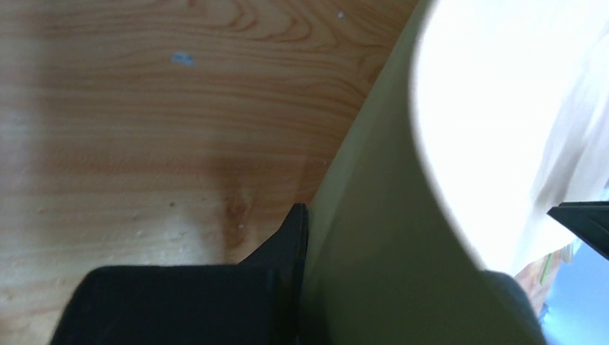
[request] What distance is the spot at column 293, row 115 from the camera at?
A. 24 mm B. 46 mm C. 163 mm D. 86 mm
[reply] C
[request] What's the depth to the spot at column 152, row 159?
A. 78 mm B. 48 mm C. 129 mm
[reply] C
[request] Which is more close to camera, the spot at column 6, row 95 or the spot at column 152, row 211?
A. the spot at column 152, row 211 B. the spot at column 6, row 95
[reply] B
[request] Where along the depth axis is the spot at column 246, row 161, counting from the camera?
A. 99 mm B. 155 mm
[reply] B
[request] I want to know how far the spot at column 246, row 161 is from the spot at column 152, row 211.
A. 18 mm B. 76 mm C. 47 mm D. 29 mm
[reply] C
[request] From the camera, how far is the spot at column 147, row 24?
A. 55 mm B. 166 mm C. 114 mm D. 79 mm
[reply] C
[request] At what distance from the camera does the spot at column 86, row 29 appear?
A. 220 mm B. 460 mm C. 963 mm D. 105 mm
[reply] D
